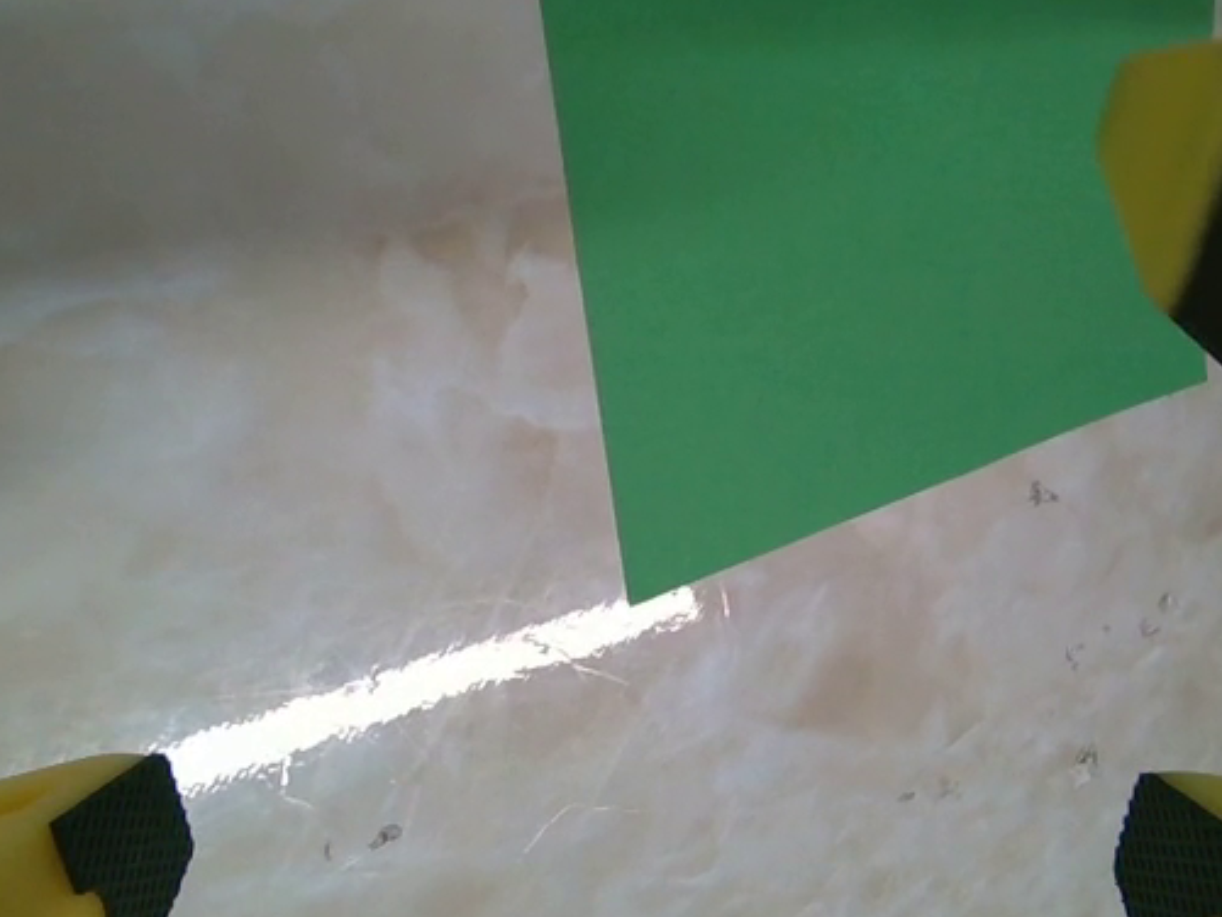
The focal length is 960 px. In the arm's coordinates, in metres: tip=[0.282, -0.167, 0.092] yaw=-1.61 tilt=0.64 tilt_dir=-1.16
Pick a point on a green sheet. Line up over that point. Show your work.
Green sheet: pixel (832, 76)
Spot straight below the gripper: (383, 591)
Error right in the picture: about 0.092 m
Error up in the picture: about 0.091 m
Picture right, in the arm's axes = (cos(yaw), sin(yaw)) = (cos(-1.61), sin(-1.61)) = (-0.039, -0.999)
Picture up, in the arm's axes = (-sin(yaw), cos(yaw)) = (0.999, -0.039)
Move = error right * picture right + error up * picture up = 0.092 * (-0.039, -0.999) + 0.091 * (0.999, -0.039) = (0.087, -0.095) m
Target = tip + move = (0.282, -0.167) + (0.087, -0.095) = (0.369, -0.262) m
Distance to move = sqrt(0.087^2 + (-0.095)^2) = 0.129 m
Already lined up (within 0.02 m)? 0.129 >= 0.02, so no
